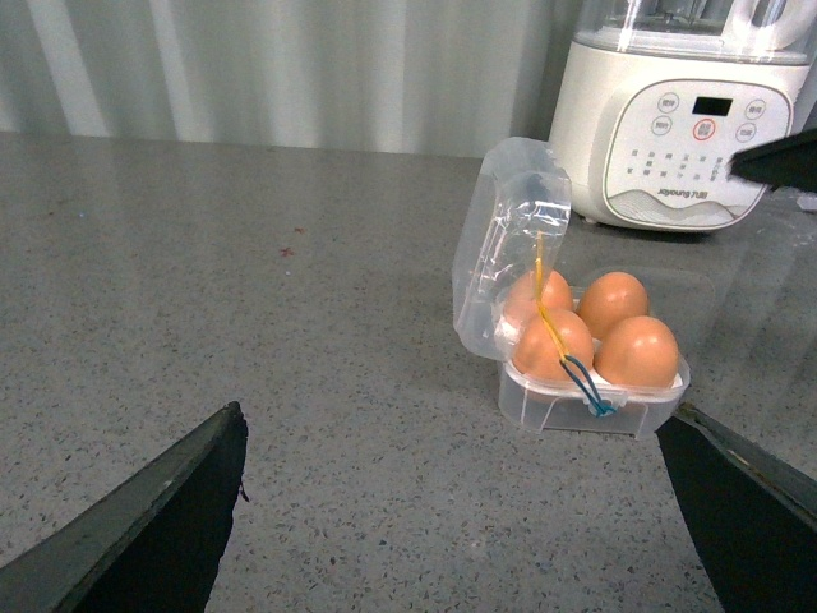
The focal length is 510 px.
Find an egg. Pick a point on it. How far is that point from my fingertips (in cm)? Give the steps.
Where the fingertips would meet: at (452, 422), depth ~ 10.2 cm
Egg: at (636, 356), depth ~ 25.1 cm
Forward = object depth - fingertip depth = 25.1 - 10.2 = 14.9 cm
Right of the fingertips ~ 10.4 cm
Down from the fingertips ~ 0.0 cm
Straight-line distance = sqrt(forward**2 + right**2 + down**2) = sqrt(14.9**2 + 10.4**2 + 0.0**2) = 18.2 cm
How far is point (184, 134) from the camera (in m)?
0.73
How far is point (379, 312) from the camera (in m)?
0.37
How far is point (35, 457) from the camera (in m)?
0.24
